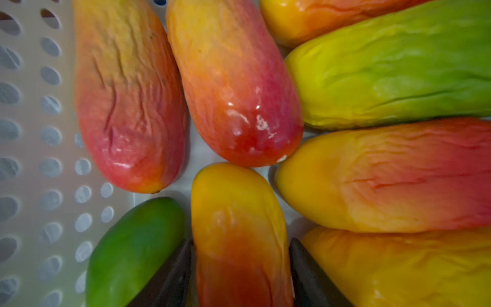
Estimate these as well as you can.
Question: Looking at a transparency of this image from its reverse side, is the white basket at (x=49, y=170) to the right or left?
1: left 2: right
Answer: 2

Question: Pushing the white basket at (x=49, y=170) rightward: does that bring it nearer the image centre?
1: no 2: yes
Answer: 2

